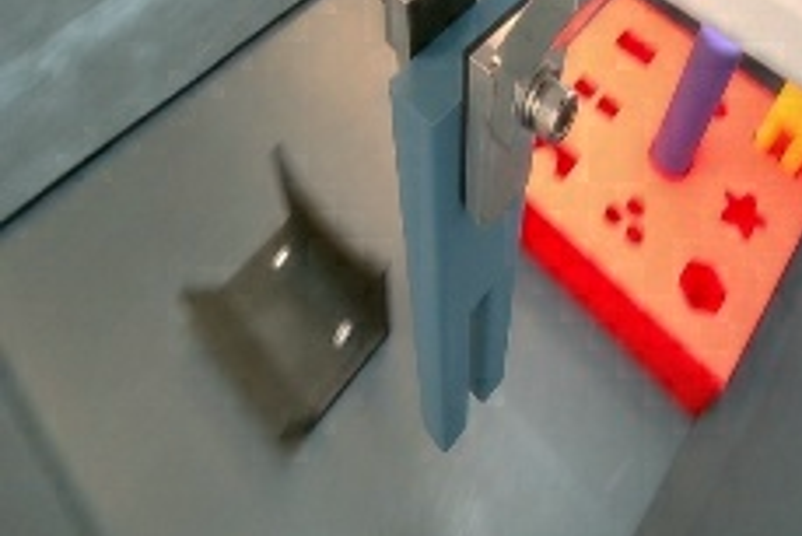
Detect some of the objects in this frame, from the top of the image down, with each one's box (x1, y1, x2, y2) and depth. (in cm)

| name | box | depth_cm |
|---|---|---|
| purple cylinder peg | [651, 25, 742, 179] | 37.4 |
| dark metal bracket | [186, 147, 389, 441] | 43.6 |

